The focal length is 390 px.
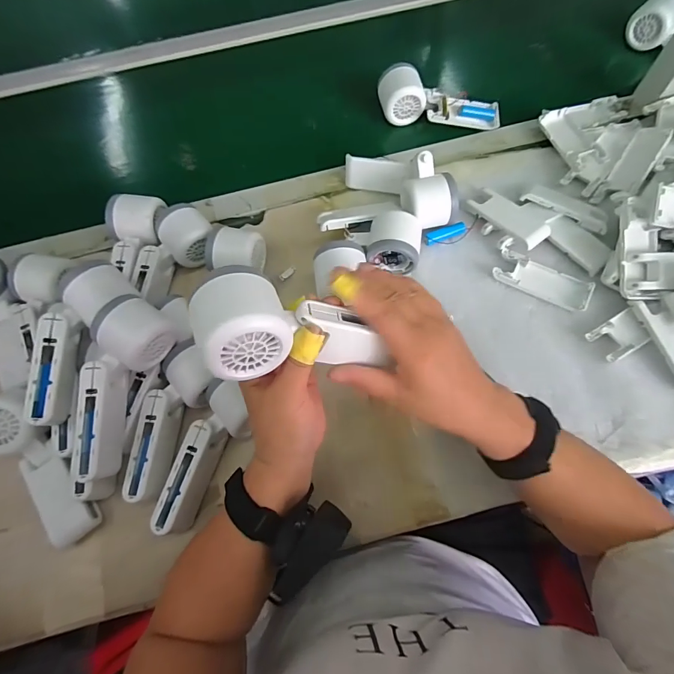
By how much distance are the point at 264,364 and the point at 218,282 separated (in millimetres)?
60

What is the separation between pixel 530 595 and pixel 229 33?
915mm

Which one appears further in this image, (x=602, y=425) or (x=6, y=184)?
(x=6, y=184)

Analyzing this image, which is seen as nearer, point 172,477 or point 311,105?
point 172,477

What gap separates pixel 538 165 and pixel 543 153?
2.2 cm

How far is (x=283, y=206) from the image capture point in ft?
1.666

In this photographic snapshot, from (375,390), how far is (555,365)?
0.796 ft

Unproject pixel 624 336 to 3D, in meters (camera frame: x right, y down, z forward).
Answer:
(0.302, -0.001, 0.413)

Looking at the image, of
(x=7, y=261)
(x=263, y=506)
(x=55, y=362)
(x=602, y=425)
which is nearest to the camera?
(x=263, y=506)

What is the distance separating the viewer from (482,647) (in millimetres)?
261

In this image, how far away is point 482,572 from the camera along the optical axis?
436 mm

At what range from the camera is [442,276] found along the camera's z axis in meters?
0.463

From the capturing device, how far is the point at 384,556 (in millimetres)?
414

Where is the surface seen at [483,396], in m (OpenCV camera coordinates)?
(0.109, 0.044, 0.293)

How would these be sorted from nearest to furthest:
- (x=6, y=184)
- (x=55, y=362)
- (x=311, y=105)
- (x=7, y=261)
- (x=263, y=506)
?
(x=263, y=506) < (x=55, y=362) < (x=7, y=261) < (x=311, y=105) < (x=6, y=184)

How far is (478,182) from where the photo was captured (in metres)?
0.495

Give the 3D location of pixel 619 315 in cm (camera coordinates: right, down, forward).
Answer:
(30.5, -2.4, 42.5)

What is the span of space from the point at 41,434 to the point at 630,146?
73.0cm

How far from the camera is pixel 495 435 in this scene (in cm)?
28.6

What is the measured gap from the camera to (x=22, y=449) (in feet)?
1.238

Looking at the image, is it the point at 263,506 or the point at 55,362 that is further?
the point at 55,362

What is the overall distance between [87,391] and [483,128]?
1.876ft

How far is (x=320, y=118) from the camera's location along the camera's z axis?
60.2 centimetres
